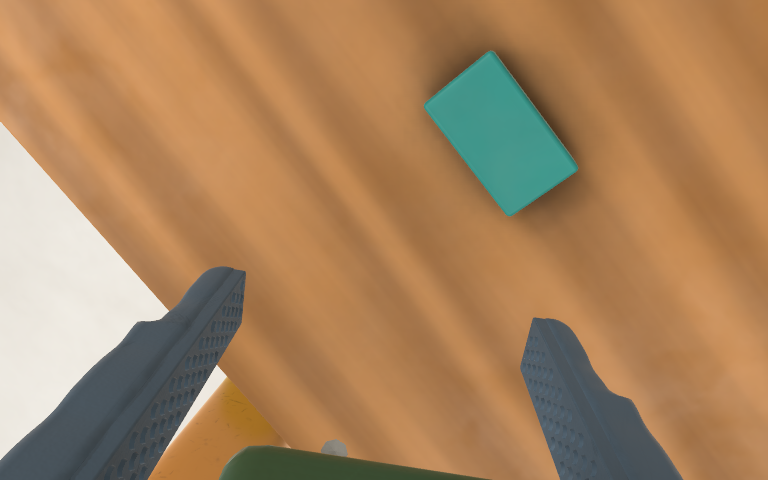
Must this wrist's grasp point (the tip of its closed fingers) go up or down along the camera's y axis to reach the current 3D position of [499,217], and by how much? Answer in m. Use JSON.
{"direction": "up", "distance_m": 0.033}

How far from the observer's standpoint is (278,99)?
27.3 cm

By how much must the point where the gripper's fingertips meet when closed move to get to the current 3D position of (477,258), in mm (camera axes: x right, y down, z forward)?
(44, -14, 111)

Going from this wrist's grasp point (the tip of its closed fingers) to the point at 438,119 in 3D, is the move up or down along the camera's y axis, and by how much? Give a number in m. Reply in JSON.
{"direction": "up", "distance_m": 0.072}

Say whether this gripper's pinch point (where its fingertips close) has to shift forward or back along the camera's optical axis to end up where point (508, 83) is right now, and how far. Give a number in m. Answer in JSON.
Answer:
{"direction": "forward", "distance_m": 0.063}

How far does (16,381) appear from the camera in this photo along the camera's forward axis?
1405mm

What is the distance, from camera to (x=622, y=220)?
0.260 metres

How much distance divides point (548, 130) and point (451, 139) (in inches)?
1.52

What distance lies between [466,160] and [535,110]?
1.32 inches

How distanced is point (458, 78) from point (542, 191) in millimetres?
57

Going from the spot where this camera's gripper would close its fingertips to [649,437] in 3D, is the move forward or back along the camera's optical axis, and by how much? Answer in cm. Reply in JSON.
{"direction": "back", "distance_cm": 5.2}

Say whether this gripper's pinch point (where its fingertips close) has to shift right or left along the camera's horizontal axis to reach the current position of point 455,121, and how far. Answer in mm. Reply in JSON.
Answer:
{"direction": "right", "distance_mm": 29}

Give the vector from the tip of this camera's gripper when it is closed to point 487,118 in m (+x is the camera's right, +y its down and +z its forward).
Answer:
(0.041, -0.072, 0.069)

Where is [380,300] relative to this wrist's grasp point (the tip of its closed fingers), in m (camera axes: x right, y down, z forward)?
(-0.002, 0.008, 0.128)

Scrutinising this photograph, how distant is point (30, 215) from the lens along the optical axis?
1.248 meters

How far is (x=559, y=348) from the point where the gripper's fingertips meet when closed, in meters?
0.048

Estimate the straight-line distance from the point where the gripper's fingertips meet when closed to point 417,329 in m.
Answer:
0.132

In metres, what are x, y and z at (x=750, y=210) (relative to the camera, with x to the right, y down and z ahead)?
(0.156, -0.013, 0.249)

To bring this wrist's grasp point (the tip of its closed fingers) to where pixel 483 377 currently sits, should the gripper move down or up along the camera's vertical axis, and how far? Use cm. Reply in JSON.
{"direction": "down", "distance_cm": 4.7}

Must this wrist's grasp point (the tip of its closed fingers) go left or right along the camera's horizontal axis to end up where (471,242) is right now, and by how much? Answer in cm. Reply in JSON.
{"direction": "right", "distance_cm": 4.1}
